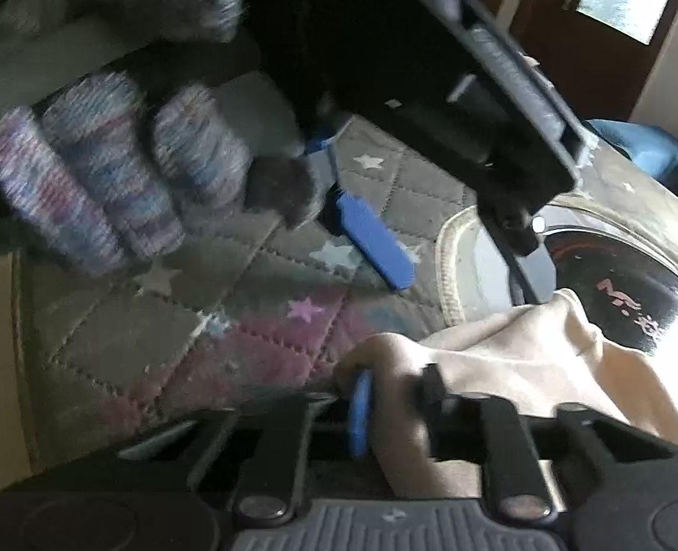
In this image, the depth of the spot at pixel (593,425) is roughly 2.9 in.
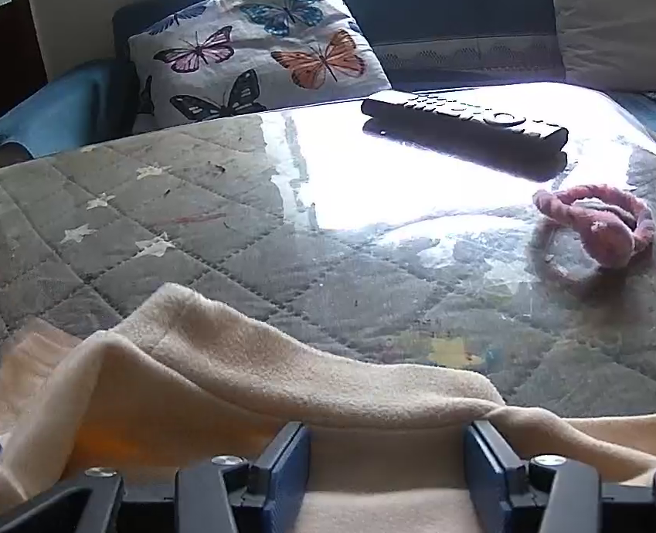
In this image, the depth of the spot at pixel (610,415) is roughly 6.9 in.
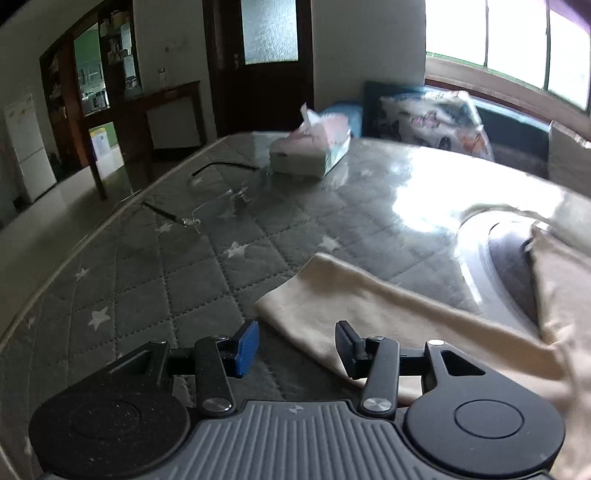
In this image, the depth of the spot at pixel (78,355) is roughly 6.6 in.
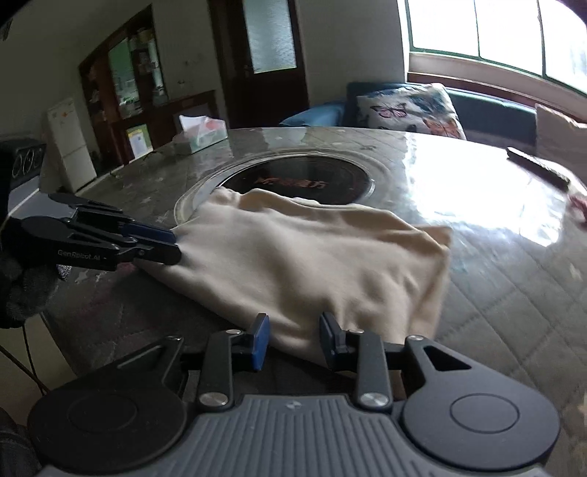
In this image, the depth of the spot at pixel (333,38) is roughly 59.3 in.
